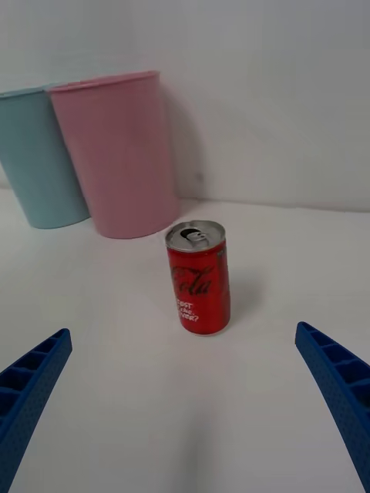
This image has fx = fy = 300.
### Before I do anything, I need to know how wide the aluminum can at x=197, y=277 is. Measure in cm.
5 cm.

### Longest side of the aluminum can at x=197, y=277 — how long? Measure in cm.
11 cm.

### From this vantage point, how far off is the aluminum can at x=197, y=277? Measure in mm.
256 mm.

